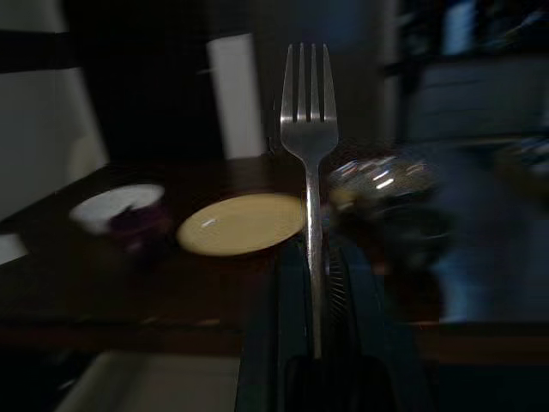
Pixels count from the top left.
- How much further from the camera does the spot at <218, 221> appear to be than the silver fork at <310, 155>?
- approximately 47.2 centimetres
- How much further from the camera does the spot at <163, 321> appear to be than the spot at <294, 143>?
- approximately 26.7 centimetres
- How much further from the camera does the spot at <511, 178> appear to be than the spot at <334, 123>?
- approximately 63.6 centimetres
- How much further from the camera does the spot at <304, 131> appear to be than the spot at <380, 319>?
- approximately 5.4 centimetres
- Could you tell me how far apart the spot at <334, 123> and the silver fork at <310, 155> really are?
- approximately 1.6 centimetres
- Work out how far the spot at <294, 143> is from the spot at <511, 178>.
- approximately 82.3 centimetres
